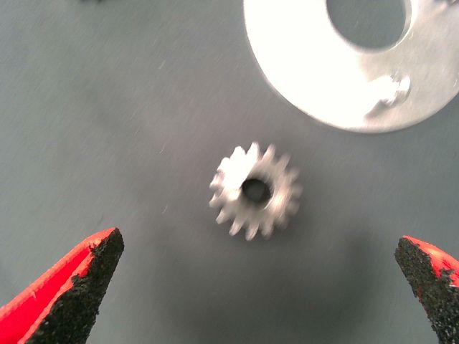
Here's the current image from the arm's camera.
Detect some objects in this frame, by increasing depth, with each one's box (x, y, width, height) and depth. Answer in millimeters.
round metal plate: [244, 0, 215, 133]; 145 mm
small metal gear: [209, 143, 94, 97]; 146 mm

